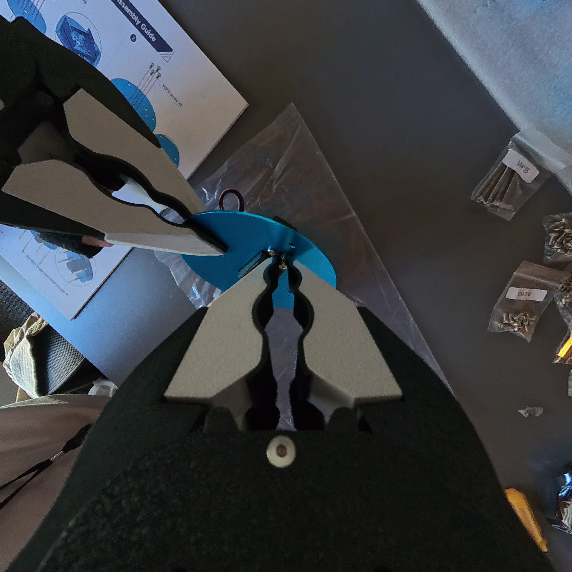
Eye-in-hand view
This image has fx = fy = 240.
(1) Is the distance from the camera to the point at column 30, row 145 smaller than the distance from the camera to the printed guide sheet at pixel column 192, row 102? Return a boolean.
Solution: True
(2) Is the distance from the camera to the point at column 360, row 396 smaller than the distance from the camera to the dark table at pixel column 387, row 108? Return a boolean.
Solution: True
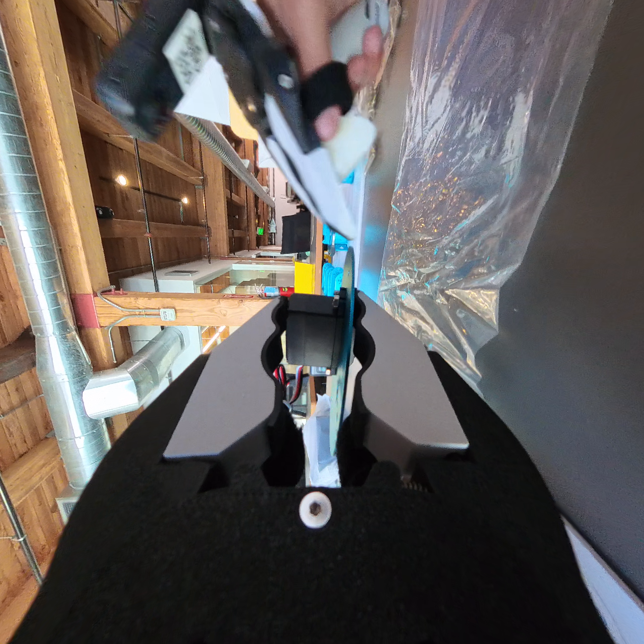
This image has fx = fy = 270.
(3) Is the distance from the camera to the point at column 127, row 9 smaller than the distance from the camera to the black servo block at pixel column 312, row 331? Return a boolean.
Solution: False
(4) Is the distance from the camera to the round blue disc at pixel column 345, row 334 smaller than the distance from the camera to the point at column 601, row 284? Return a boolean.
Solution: False
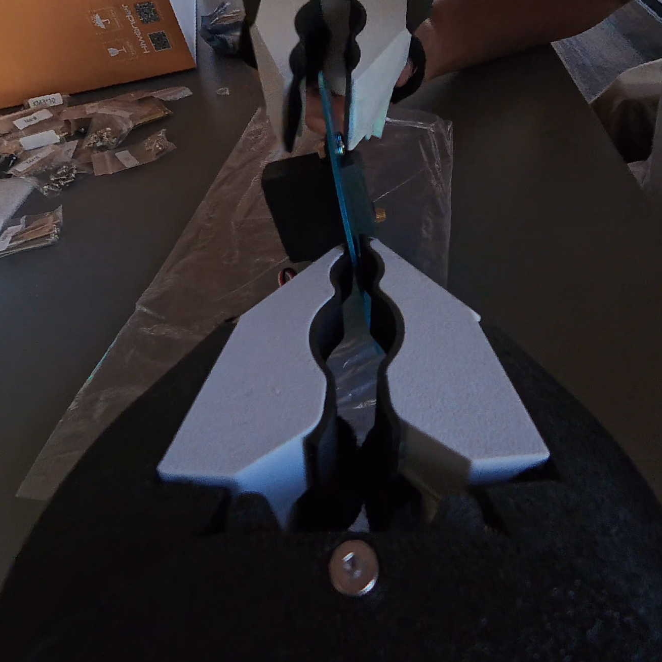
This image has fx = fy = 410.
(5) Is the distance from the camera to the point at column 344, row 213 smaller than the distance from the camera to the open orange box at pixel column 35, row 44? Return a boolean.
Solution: True
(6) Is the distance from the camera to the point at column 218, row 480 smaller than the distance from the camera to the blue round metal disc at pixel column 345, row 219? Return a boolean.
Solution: True
